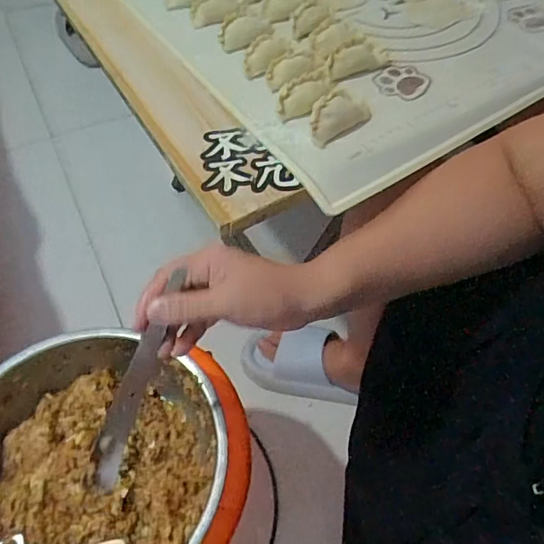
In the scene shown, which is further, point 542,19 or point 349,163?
point 542,19

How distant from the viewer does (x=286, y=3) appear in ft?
1.629

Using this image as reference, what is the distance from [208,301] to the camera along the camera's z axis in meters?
0.346

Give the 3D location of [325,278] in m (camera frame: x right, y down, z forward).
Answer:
(0.039, 0.004, 0.361)

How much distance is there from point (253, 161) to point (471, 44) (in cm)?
26.6

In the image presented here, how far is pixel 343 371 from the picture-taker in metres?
0.774

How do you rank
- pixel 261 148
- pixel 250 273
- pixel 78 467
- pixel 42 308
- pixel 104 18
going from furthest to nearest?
pixel 42 308
pixel 104 18
pixel 78 467
pixel 261 148
pixel 250 273

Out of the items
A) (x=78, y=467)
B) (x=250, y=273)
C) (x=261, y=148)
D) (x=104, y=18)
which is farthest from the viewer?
(x=104, y=18)

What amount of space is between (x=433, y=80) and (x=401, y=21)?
0.335 ft

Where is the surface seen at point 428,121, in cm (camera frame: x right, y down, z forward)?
(13.2, -12.6, 41.2)

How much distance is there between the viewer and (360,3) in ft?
1.672

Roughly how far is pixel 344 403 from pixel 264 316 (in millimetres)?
501

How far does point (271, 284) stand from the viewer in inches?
13.93

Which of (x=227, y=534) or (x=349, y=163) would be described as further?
(x=227, y=534)

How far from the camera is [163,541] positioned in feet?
1.393

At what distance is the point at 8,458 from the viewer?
0.456m

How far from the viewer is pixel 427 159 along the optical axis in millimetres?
400

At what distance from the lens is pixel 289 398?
2.674 feet

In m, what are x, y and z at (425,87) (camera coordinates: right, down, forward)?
(0.137, -0.164, 0.437)

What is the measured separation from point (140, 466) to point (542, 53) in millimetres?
539

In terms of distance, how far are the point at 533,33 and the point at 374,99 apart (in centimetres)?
20.1

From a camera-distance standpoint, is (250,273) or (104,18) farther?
(104,18)

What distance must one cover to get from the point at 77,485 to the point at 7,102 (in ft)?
3.824
